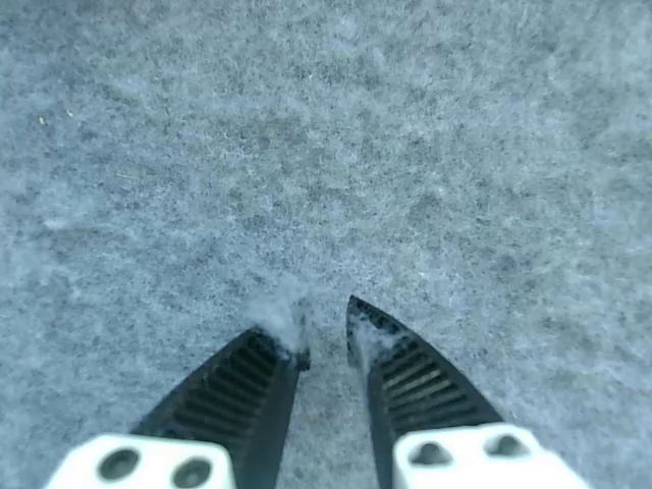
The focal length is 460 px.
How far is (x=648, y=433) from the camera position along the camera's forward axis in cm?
12.9

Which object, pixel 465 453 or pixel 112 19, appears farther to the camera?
pixel 112 19

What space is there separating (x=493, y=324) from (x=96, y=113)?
5.15 inches

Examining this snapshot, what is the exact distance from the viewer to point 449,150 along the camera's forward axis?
0.13 m

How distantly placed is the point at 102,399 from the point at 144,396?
0.040 feet

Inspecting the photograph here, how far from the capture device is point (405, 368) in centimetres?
9.8

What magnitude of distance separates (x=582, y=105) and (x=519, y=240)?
0.143 ft

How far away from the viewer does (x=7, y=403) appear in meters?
0.13

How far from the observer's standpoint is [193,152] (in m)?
0.14

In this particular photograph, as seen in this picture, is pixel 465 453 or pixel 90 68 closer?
pixel 465 453

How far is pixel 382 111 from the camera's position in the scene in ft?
0.44

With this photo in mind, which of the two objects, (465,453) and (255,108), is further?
(255,108)

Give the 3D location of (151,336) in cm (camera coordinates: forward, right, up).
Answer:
(13.3, -5.0, -2.7)

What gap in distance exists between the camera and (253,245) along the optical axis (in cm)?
13.4

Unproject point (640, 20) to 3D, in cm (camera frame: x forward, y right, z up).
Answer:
(13.5, 9.3, 6.6)

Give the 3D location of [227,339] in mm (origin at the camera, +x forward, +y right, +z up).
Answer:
(133, -28, -28)

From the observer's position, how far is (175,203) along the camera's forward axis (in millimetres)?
135

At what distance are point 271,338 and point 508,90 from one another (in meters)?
0.10

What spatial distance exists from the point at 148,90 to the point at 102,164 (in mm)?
26

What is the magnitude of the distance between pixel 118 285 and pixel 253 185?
4.9cm

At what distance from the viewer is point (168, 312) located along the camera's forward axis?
134 millimetres
